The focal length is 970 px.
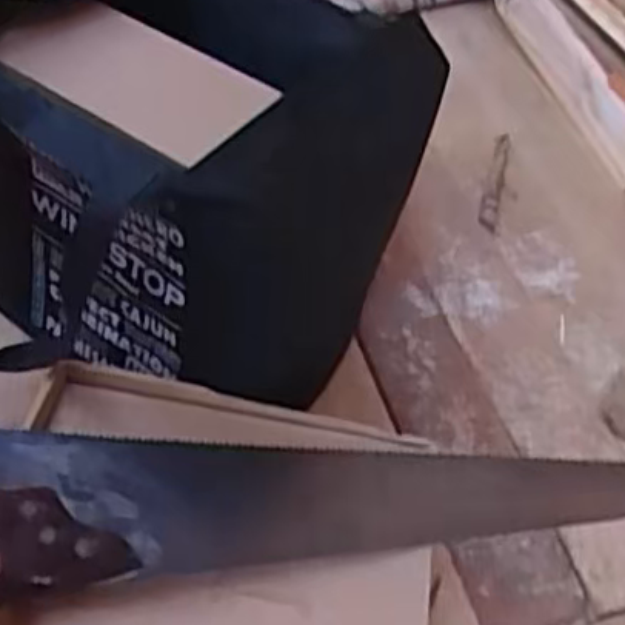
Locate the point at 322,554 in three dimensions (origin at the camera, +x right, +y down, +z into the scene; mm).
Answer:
(5, 142, 579)

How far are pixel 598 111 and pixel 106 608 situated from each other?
790 millimetres

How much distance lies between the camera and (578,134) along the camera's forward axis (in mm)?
1072

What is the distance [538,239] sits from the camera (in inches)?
37.69

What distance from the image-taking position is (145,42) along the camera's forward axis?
66.3cm

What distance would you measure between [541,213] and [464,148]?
0.11 metres

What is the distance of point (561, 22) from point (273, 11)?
591 mm

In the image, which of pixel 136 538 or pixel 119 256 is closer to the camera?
pixel 136 538

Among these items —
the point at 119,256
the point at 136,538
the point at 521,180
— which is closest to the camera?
the point at 136,538

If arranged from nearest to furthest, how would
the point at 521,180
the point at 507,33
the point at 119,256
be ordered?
1. the point at 119,256
2. the point at 521,180
3. the point at 507,33

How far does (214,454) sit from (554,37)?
0.77m

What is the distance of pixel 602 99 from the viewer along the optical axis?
1090 millimetres

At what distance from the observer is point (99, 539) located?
0.54 metres

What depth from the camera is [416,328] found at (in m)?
0.86

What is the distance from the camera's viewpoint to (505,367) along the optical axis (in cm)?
83.5

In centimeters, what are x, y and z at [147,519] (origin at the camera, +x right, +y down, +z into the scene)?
(-9.7, 12.1, 56.6)

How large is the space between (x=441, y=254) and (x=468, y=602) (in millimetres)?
341

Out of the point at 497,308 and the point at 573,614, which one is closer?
the point at 573,614

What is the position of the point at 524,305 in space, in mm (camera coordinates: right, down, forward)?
(186, -7, 904)

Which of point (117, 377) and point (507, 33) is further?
point (507, 33)

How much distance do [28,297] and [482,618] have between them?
42.2 centimetres

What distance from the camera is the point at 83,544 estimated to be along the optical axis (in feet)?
1.75

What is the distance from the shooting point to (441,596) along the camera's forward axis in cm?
68.7
